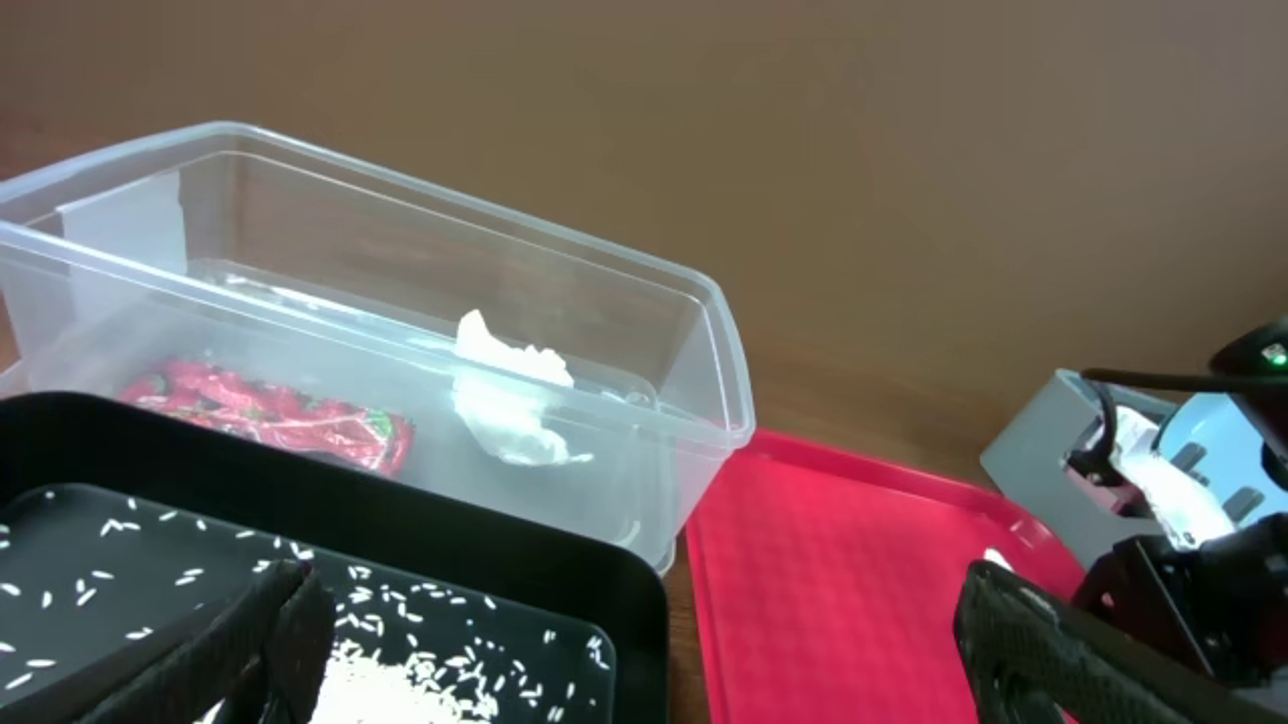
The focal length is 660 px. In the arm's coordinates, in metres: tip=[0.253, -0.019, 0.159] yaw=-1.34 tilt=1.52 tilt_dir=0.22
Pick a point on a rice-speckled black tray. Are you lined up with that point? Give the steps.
Rice-speckled black tray: pixel (433, 548)
Going straight down, the gripper lands: below the image
Gap right in the image ≈ -0.042 m
Gap up in the image ≈ 0.138 m
Image right, in the arm's axes = (cos(yaw), sin(yaw)) = (cos(-1.34), sin(-1.34)) = (0.229, -0.973)
Image up, in the arm's axes = (-sin(yaw), cos(yaw)) = (0.973, 0.229)
Move = gap right × image right + gap up × image up = -0.042 × (0.229, -0.973) + 0.138 × (0.973, 0.229) = (0.125, 0.072) m
New position = tip + move = (0.253, -0.019) + (0.125, 0.072) = (0.378, 0.053) m
Length of the move = √(0.125² + 0.072²) = 0.144 m
Lined up (within 0.02 m)? 0.144 ≥ 0.02, so no
